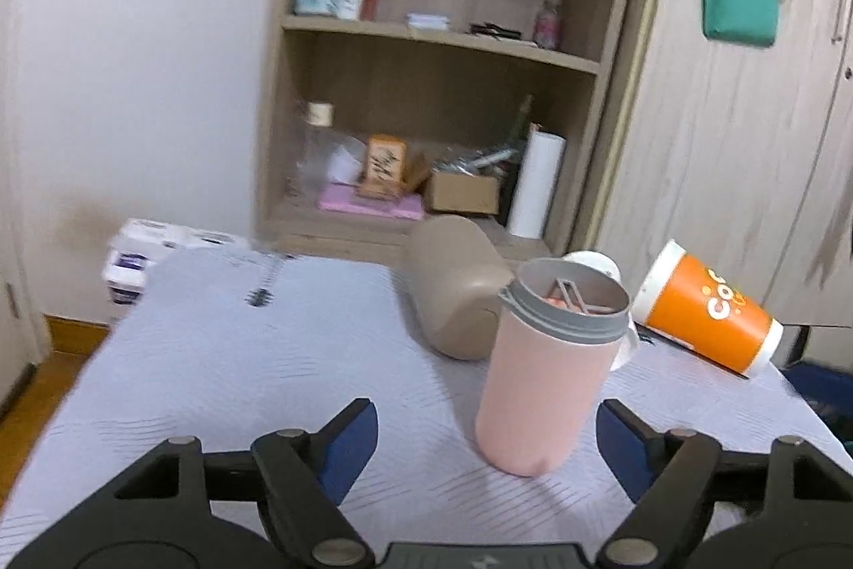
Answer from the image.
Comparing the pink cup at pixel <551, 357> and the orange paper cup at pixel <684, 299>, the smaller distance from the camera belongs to the pink cup.
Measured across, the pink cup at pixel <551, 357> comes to 0.058 m.
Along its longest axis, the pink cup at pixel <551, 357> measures 0.121 m.
